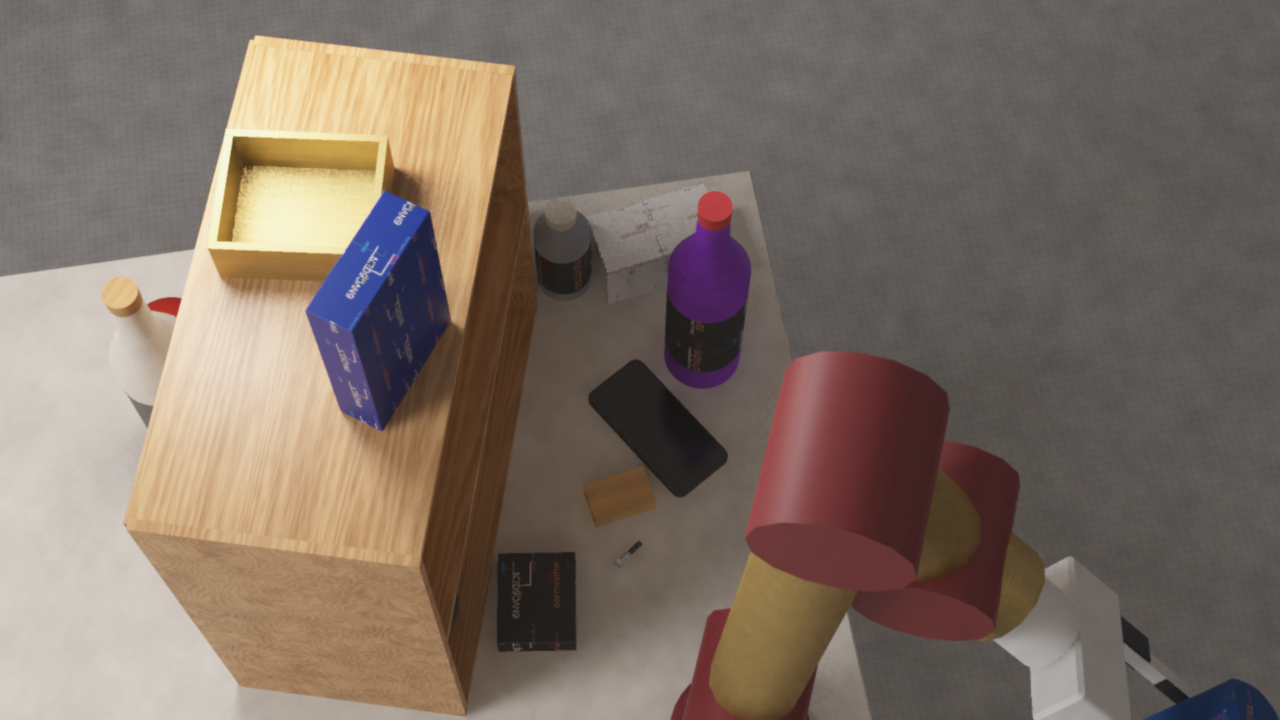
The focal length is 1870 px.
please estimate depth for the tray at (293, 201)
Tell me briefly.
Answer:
About 1.44 m from the camera.
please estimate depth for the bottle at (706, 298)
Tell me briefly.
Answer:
About 1.68 m from the camera.
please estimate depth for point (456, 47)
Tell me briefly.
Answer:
About 3.00 m from the camera.
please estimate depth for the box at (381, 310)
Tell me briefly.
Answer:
About 1.24 m from the camera.
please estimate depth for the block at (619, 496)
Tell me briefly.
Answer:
About 1.78 m from the camera.
